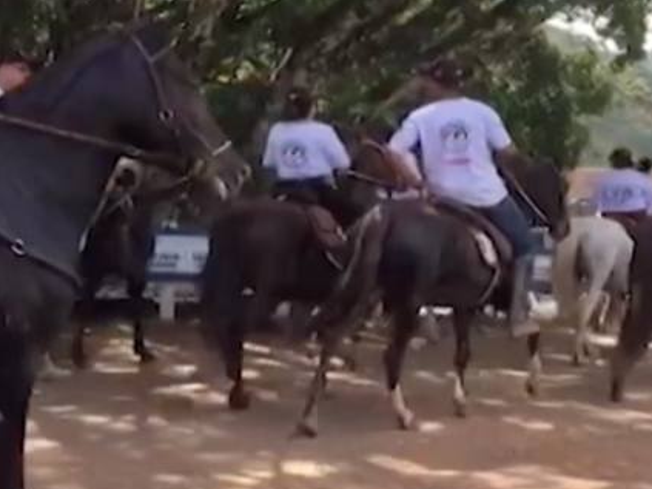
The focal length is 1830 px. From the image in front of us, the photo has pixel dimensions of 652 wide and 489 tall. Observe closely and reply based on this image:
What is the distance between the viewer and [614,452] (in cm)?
1150

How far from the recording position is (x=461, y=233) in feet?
41.5

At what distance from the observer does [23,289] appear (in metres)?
7.15

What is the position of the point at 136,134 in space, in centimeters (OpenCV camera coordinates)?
(-81, -47, 792)

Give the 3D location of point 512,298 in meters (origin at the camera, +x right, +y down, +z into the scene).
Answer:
(1.38, 0.40, 13.51)

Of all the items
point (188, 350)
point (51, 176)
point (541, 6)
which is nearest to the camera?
point (51, 176)

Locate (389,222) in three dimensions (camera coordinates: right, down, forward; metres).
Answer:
(0.42, -0.15, 12.34)

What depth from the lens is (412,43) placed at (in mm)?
22210

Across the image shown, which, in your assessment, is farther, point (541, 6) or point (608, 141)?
point (608, 141)

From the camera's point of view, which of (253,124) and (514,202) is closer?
(514,202)

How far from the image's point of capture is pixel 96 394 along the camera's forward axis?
1424 centimetres

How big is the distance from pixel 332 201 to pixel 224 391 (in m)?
1.81

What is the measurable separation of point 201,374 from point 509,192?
9.96 ft

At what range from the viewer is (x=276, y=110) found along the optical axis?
769 inches

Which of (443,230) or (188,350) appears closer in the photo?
(443,230)

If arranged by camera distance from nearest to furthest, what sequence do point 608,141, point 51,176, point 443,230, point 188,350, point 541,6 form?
point 51,176 < point 443,230 < point 188,350 < point 541,6 < point 608,141

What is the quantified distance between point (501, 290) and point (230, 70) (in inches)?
317

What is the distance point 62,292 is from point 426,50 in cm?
1578

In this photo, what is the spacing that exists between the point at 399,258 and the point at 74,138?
16.4 ft

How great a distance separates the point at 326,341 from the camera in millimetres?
12513

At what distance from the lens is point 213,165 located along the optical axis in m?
8.15

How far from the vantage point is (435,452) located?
37.4 ft

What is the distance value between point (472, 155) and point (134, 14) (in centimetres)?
513
